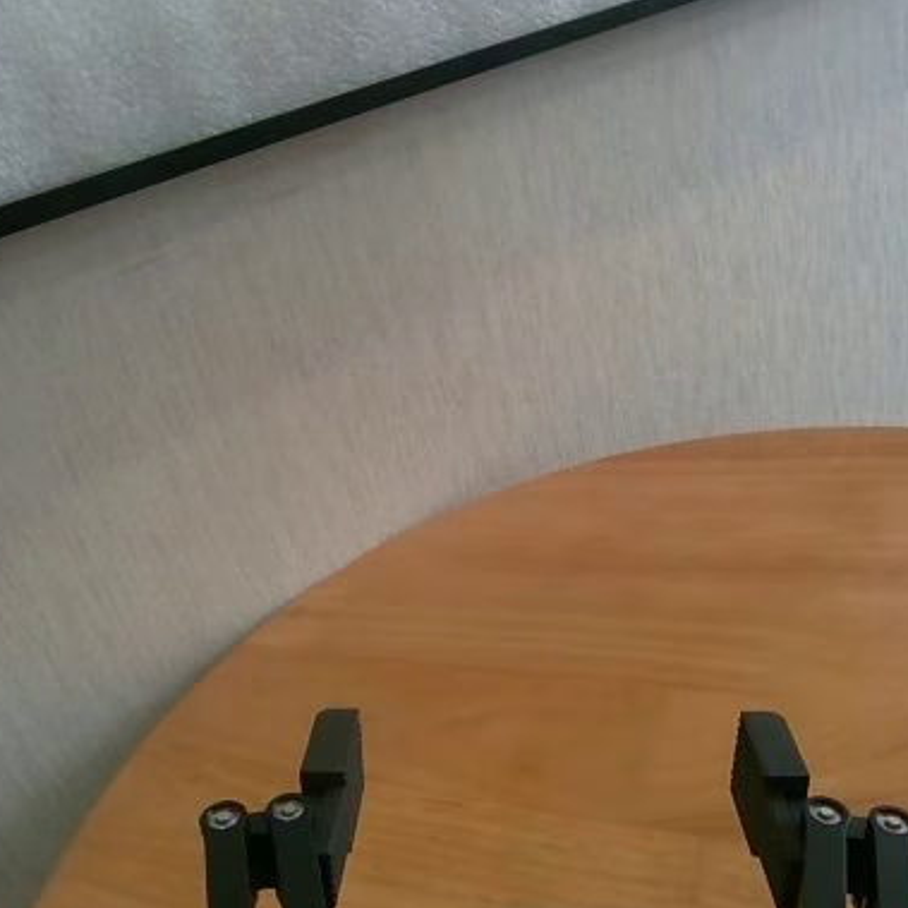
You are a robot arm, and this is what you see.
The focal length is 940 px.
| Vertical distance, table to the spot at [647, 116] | 0.18m |
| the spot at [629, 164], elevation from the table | 0.15m |
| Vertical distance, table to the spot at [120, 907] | 0.00m |
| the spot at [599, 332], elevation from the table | 0.05m |
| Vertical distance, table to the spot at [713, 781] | 0.00m |
